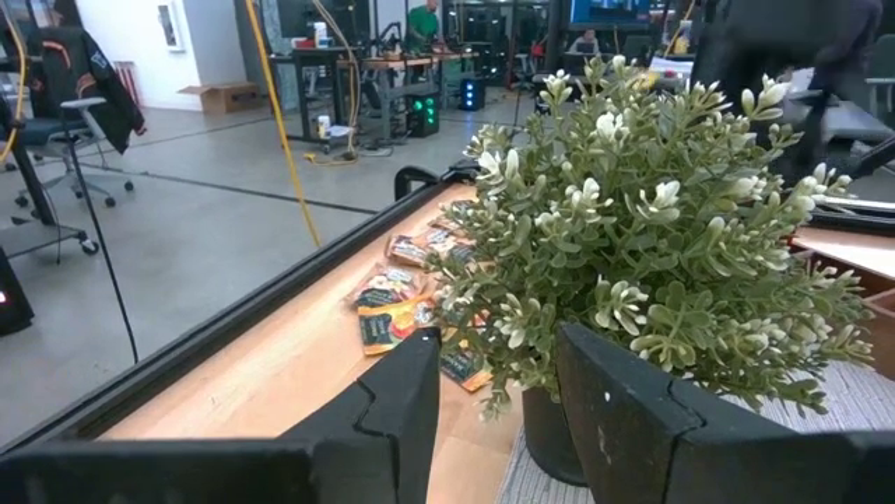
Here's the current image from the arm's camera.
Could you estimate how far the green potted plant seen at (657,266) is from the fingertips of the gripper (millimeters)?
The distance separating the green potted plant seen at (657,266) from the fingertips is 78 mm.
